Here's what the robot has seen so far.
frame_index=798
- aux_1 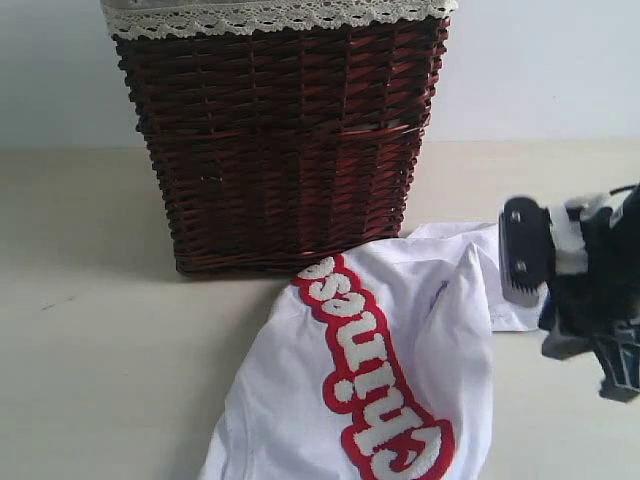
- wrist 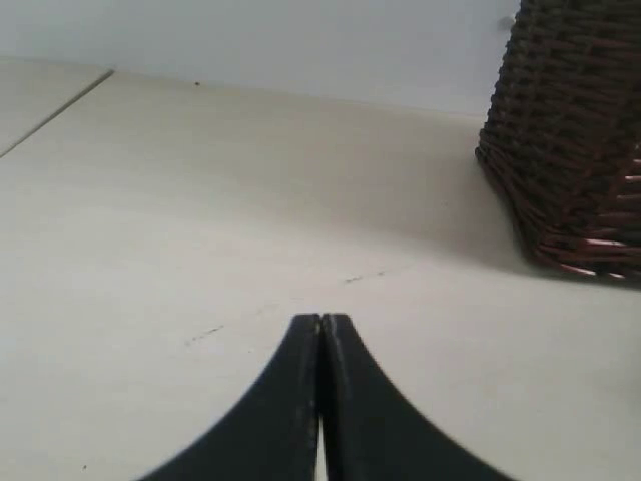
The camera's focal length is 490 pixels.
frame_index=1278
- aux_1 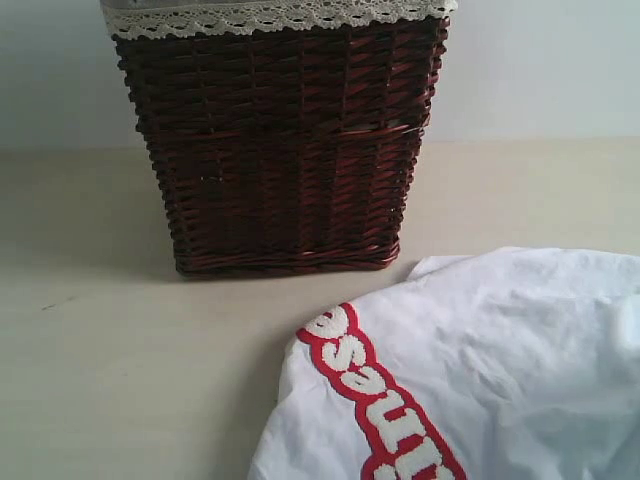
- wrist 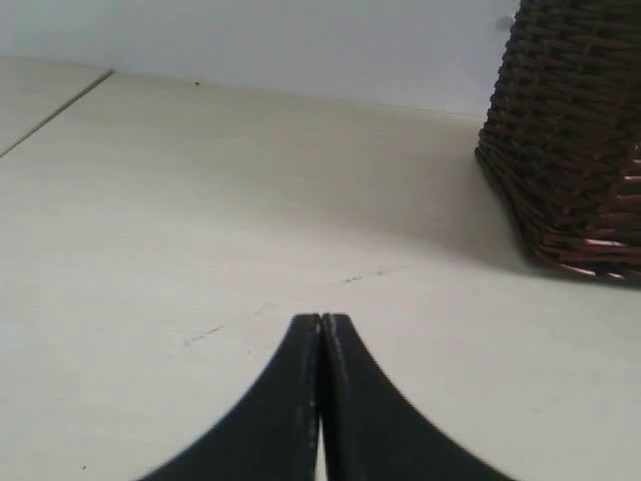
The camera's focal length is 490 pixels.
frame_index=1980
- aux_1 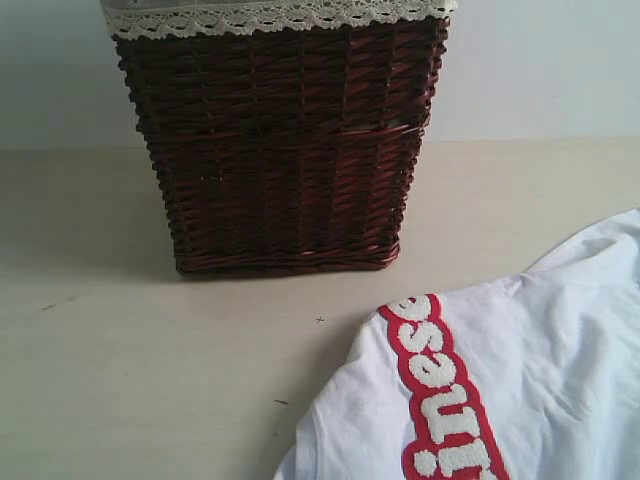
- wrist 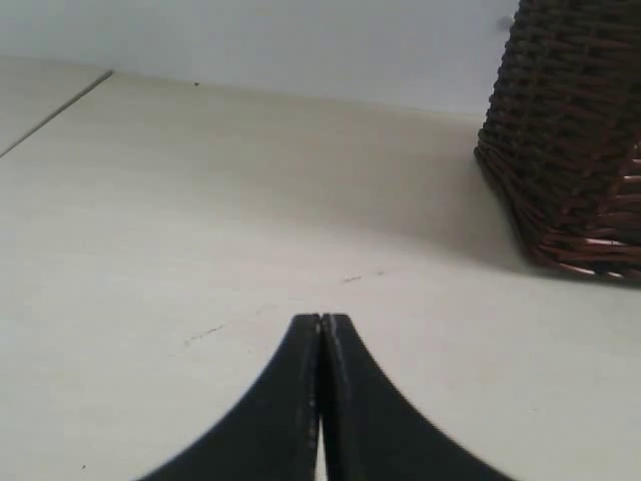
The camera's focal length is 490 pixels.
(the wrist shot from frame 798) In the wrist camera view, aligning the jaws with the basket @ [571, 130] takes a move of 19.1 cm to the right and 0.1 cm up.
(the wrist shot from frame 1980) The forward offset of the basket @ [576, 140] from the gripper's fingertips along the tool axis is 25.2 cm.
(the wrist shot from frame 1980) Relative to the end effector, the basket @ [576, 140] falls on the right.
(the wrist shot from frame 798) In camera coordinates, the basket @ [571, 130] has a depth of 38.0 cm.
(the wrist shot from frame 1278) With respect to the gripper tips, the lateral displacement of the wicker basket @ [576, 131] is 19.2 cm to the right.
